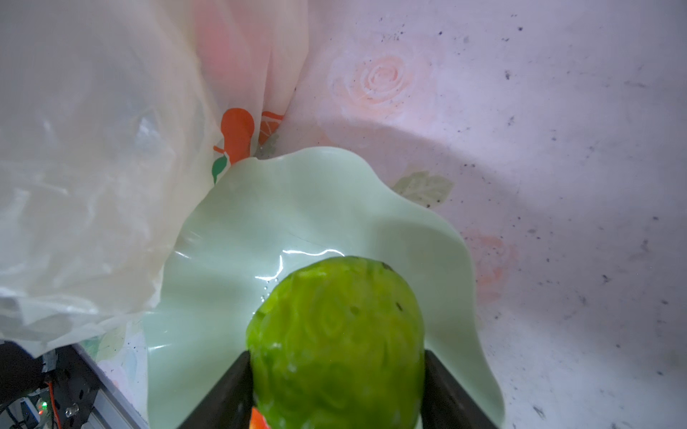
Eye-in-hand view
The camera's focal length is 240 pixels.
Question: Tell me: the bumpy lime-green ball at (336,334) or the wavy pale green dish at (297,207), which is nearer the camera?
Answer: bumpy lime-green ball

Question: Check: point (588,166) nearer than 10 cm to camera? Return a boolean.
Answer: false

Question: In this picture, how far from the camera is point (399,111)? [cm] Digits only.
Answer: 19.0

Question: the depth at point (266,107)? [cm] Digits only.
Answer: 19.0

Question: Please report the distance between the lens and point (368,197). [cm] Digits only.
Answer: 13.5

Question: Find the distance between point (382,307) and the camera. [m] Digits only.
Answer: 0.079

